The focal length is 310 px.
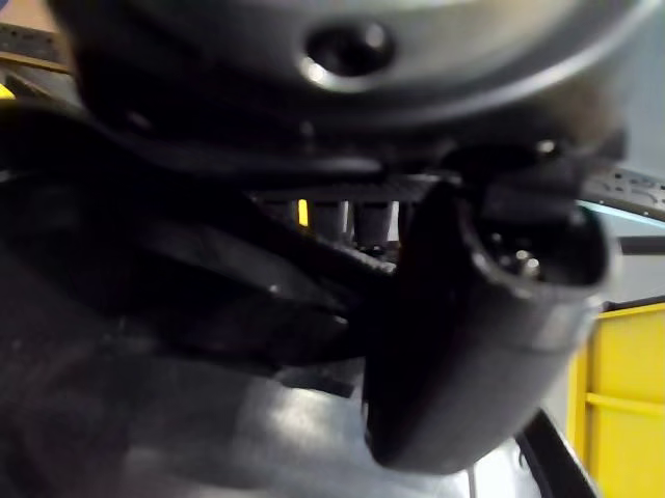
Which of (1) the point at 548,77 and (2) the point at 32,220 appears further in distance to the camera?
(2) the point at 32,220

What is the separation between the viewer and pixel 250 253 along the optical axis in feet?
0.255

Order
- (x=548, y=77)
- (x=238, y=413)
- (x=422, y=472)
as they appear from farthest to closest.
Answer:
(x=238, y=413)
(x=422, y=472)
(x=548, y=77)

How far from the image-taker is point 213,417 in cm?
9.4

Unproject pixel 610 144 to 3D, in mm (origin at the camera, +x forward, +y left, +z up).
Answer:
(65, -55, 25)

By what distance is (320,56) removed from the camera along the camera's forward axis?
1.69 inches

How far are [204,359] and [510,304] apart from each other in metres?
0.088

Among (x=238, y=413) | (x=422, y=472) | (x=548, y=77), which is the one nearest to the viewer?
(x=548, y=77)

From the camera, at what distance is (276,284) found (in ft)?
0.264

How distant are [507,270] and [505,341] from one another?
0.011 metres

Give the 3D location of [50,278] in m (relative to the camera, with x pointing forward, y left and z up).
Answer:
(0.081, 0.079, -0.004)

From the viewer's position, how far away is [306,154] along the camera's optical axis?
5.6cm

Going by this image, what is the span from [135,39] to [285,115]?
0.072 feet

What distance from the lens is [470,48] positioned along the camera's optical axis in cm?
4.2

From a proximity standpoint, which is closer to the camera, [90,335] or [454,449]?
[454,449]

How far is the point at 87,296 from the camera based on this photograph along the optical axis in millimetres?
86

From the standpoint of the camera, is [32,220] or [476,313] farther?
[32,220]

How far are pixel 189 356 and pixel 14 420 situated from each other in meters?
0.040

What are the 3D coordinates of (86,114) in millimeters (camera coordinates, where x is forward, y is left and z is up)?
(63, 54, 31)

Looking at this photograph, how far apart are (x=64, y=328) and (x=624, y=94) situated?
13.6 cm

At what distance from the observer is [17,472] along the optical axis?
0.216 feet

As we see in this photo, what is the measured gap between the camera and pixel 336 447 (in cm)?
9.5

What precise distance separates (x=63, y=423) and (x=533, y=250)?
0.369 feet
